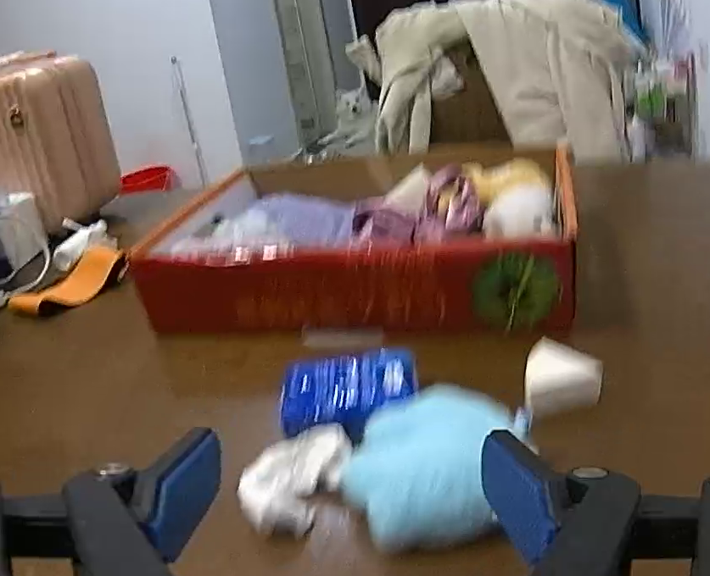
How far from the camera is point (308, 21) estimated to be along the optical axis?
3961 mm

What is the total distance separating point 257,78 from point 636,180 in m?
2.86

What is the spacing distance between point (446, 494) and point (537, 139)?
101.9cm

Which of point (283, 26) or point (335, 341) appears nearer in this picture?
point (335, 341)

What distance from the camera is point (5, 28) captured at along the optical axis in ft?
9.77

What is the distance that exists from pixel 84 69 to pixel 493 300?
66.0 cm

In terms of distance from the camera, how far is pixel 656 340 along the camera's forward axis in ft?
1.22

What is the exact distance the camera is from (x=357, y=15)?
4585 mm

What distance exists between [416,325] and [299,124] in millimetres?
3585

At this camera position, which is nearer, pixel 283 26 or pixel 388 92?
pixel 388 92

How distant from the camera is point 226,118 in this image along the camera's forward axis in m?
2.93

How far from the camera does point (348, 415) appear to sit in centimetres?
32.6

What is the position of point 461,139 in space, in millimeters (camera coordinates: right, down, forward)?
(214, -301, 1240)

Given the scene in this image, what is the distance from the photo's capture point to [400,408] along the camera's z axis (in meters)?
0.31

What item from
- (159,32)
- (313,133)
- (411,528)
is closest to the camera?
(411,528)

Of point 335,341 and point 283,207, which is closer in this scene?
point 335,341

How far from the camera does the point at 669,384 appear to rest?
330 millimetres

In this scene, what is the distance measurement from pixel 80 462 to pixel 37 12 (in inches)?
133.27

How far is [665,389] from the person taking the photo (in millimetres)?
329

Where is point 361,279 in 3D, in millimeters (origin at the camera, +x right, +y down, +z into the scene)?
(4, -6, 411)

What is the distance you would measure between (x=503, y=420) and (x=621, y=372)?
113mm

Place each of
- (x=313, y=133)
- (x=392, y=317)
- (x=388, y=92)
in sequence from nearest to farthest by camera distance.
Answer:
1. (x=392, y=317)
2. (x=388, y=92)
3. (x=313, y=133)

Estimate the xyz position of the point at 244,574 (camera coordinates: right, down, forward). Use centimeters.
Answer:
(-5.1, 13.1, 26.5)
